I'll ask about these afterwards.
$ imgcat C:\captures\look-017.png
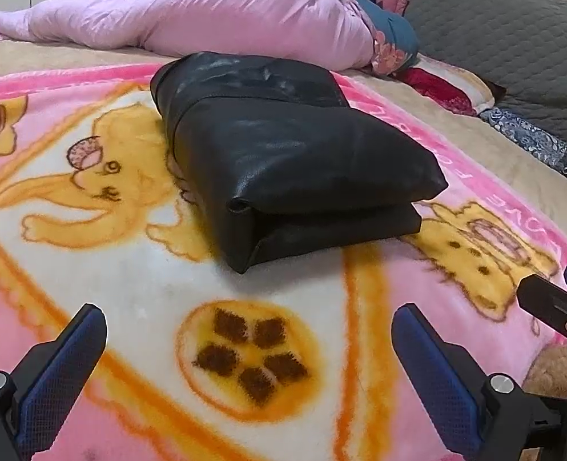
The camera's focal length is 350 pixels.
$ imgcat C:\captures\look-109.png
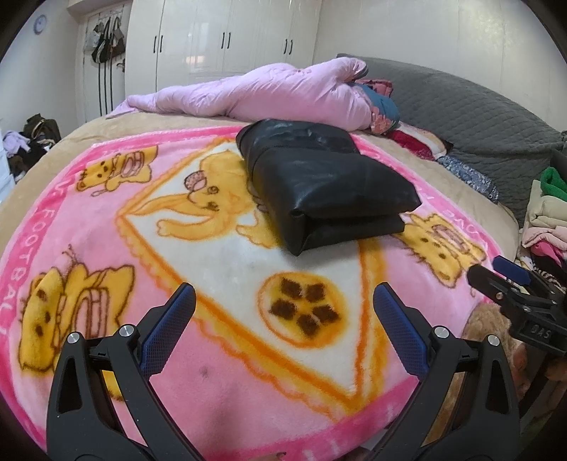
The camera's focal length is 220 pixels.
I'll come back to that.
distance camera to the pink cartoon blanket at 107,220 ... 270 millimeters
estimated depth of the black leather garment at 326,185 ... 251 millimeters
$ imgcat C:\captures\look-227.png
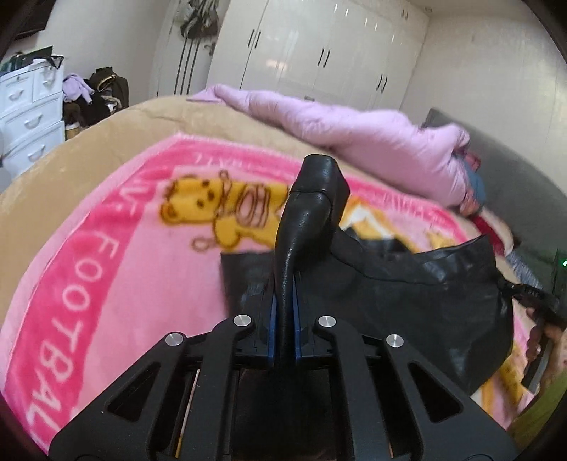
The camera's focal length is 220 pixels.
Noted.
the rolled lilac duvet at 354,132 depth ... 753 millimeters
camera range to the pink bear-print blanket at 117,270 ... 192 millimeters
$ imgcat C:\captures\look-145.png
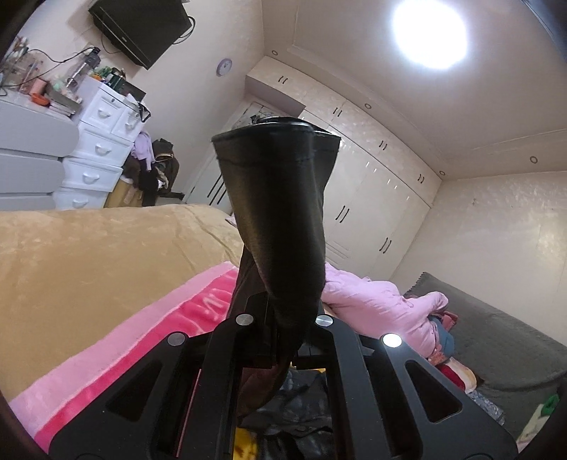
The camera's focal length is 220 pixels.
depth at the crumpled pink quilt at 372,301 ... 964 millimeters
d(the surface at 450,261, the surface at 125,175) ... 3279 millimeters
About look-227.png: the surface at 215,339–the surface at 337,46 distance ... 2802 millimeters
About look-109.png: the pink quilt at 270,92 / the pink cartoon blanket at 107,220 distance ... 780 millimeters
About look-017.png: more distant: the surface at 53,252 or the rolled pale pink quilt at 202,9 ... the rolled pale pink quilt at 202,9
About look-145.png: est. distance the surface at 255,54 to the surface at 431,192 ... 3338 millimeters
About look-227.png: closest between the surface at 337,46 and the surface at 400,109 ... the surface at 337,46
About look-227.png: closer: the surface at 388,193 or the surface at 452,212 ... the surface at 388,193
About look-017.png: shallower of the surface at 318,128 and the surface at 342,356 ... the surface at 342,356
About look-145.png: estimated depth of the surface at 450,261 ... 1992 millimeters
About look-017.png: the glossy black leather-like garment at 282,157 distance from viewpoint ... 253 millimeters
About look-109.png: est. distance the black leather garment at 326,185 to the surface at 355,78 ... 1188 millimeters
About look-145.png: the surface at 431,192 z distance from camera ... 2850 millimeters
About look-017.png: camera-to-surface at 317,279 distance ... 279 millimeters
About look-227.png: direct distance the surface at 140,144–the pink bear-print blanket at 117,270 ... 429 millimeters
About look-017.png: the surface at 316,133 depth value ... 277 millimeters
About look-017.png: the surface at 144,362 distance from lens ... 190 millimeters
